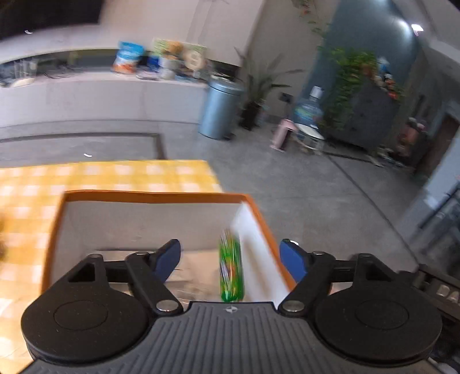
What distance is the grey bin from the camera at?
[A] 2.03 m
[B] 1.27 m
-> [B]
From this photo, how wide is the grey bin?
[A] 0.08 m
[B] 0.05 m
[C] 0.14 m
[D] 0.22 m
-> [D]
